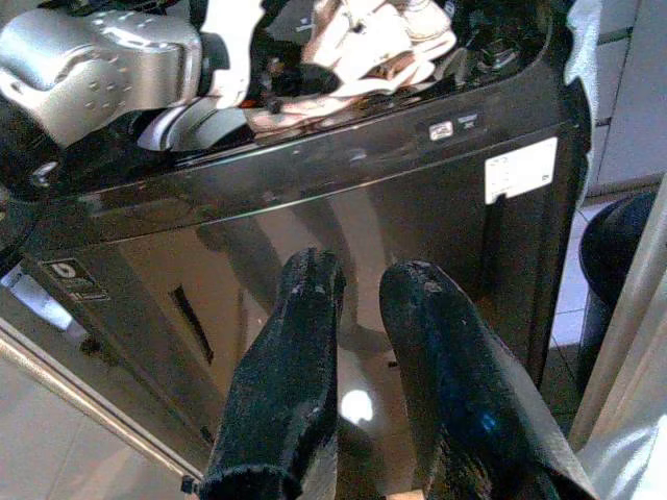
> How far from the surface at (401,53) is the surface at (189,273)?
0.267 m.
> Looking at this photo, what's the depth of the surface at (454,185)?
0.345 m.
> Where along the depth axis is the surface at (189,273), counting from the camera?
0.394 m.
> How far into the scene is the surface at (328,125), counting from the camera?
0.321 m.
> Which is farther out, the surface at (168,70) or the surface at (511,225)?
The surface at (511,225).
